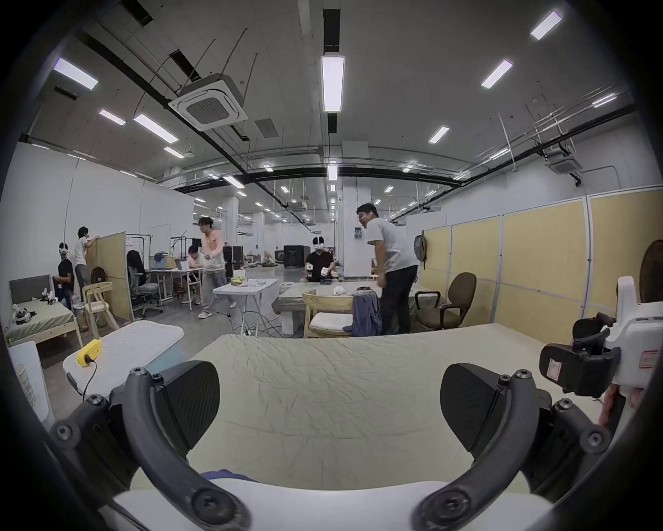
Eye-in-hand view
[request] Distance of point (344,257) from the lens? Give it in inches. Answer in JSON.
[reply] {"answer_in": 270.9}
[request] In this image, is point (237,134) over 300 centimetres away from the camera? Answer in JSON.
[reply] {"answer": true}
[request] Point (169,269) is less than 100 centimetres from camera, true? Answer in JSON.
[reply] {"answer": false}
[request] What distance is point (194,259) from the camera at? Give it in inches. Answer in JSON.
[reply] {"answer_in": 133.9}
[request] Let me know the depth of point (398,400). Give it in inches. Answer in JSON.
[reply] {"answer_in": 22.6}
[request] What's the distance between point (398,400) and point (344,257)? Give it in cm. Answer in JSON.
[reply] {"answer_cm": 636.0}
